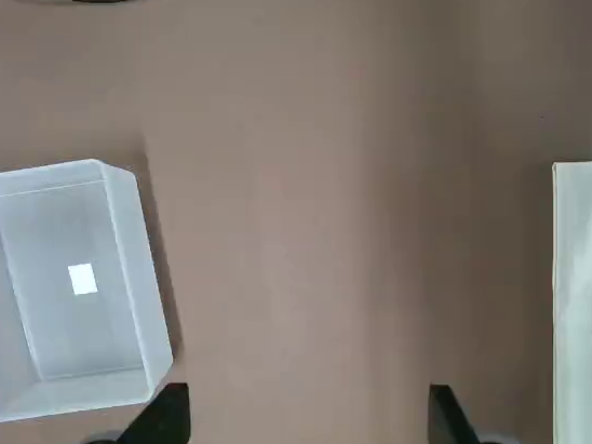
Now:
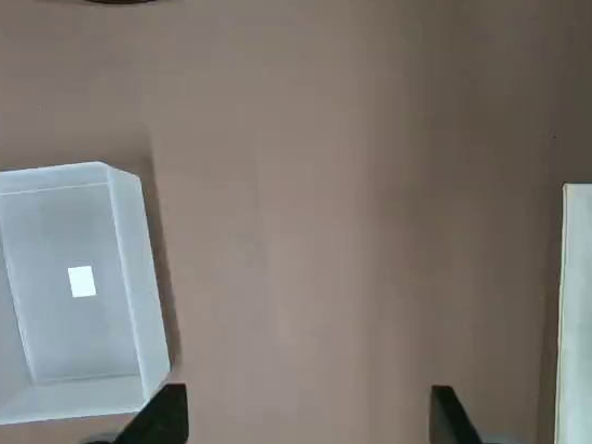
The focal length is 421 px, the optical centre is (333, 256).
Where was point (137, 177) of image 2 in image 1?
[133, 174]
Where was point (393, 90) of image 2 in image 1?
[382, 79]
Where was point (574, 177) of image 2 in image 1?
[563, 157]
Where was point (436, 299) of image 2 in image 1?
[432, 286]
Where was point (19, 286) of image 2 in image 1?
[21, 286]
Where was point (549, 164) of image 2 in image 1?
[539, 149]
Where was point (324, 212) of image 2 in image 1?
[318, 203]
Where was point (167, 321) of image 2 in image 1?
[168, 315]
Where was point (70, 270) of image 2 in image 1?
[70, 268]
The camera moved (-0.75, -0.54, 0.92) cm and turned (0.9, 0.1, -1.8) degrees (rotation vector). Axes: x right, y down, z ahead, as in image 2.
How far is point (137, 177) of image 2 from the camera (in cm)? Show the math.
In image 1: (133, 174)
Lens distortion: small
Corrected for the turn = (133, 174) rotated by (-0.9, -0.1, 1.8) degrees = (135, 175)
Disparity in x = 135 - 137 = -2 px, too small to triangulate
Depth: about 59.4 cm
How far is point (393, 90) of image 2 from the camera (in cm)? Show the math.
In image 1: (382, 79)
Lens distortion: small
Corrected for the turn = (382, 79) rotated by (-0.9, -0.1, 1.8) degrees = (386, 88)
Disparity in x = 386 - 393 = -7 px, too small to triangulate
Depth: about 58.3 cm
